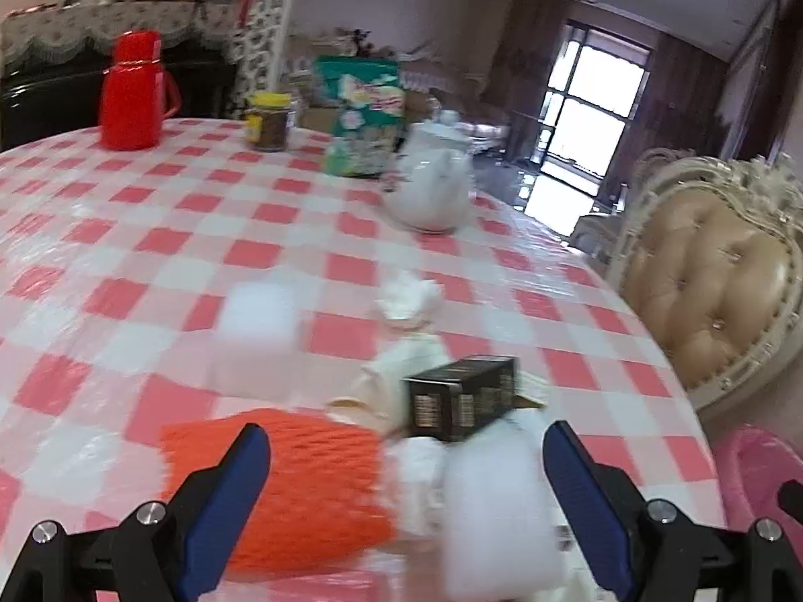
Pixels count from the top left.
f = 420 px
Between the tufted armchair at (720, 263) and the pink-lined trash bin at (746, 457), the distance is 371 mm.
The white teapot is approximately 102 mm in width.
The object referred to as the white foam block at (257, 326) is roughly 82 mm long.
When the white foam block at (257, 326) and the yellow-lidded jar at (268, 111) are compared by distance to the camera, the closer is the white foam block.
Of the pair the pink-lined trash bin and the tufted armchair at (720, 263), the one farther out is the tufted armchair.
